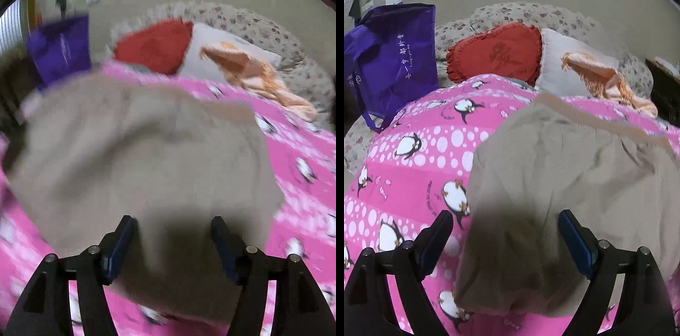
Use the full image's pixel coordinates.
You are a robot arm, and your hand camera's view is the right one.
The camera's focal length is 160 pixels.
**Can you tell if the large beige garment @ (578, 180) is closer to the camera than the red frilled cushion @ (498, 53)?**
yes

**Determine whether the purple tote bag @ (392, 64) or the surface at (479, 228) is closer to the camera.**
the surface at (479, 228)

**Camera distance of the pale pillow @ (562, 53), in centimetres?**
48.6 centimetres

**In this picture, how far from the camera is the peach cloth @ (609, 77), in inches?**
17.5 inches

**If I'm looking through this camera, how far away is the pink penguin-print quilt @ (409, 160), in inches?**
7.5 inches

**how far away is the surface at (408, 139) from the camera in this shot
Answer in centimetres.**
20.9 centimetres

